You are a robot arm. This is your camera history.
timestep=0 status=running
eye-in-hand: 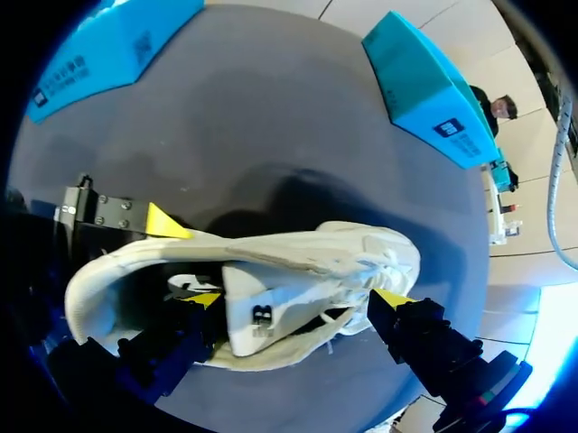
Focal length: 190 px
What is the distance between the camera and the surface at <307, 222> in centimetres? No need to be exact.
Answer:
~19 cm
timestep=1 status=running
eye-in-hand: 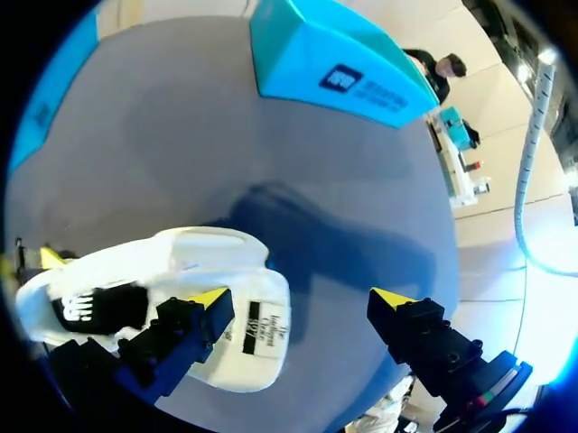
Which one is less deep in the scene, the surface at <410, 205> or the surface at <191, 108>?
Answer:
the surface at <191, 108>
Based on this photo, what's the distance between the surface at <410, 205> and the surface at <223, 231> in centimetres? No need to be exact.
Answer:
~39 cm
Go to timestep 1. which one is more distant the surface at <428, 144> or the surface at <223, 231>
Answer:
the surface at <428, 144>
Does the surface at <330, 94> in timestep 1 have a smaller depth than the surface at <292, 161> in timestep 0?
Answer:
no
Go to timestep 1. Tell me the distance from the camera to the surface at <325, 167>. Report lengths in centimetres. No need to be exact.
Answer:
~27 cm
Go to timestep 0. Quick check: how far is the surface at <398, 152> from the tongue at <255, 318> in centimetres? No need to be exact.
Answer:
~31 cm
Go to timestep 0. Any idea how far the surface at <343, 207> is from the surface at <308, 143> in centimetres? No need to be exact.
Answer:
~8 cm
